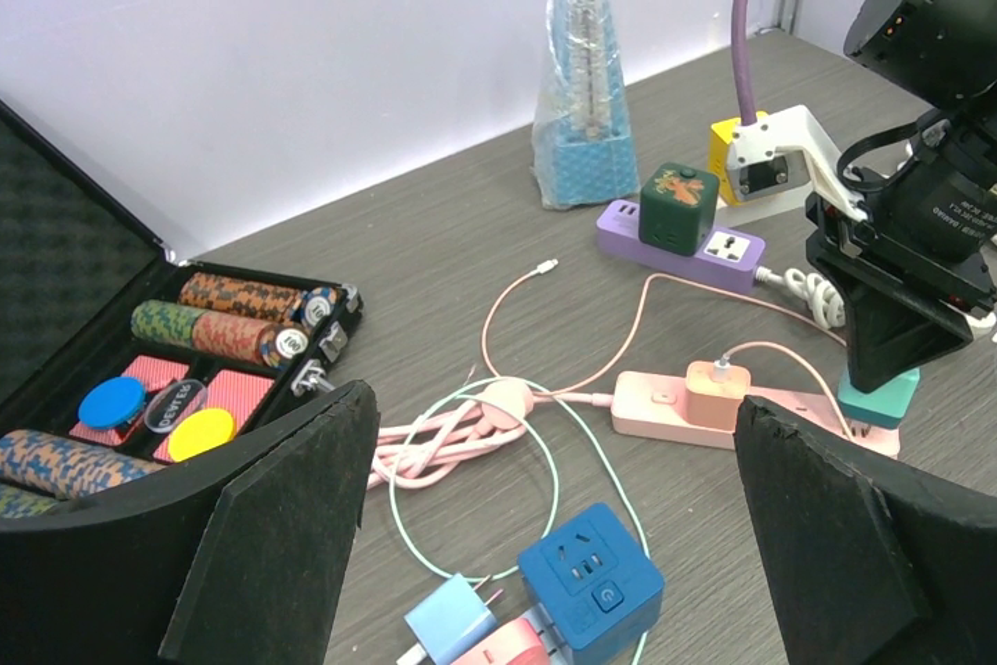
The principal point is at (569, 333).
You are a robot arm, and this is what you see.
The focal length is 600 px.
**If the gripper had to move its fingertip point to the plug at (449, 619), what x, y, z displacement in inches along the camera axes (x right, y down, z forward) would that be?**
-2.7, 6.1, 8.3

**If the gripper's fingertips are the origin and the axes are the camera's (x right, y down, z forward), what are the pink power strip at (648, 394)'s coordinates in inches?**
2.5, 1.1, 12.1

**If the gripper had to move its fingertip point to the blue cube socket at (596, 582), what x, y, z displacement in inches along the camera axes (x right, y down, z forward) would that be?**
0.7, 4.3, 6.3

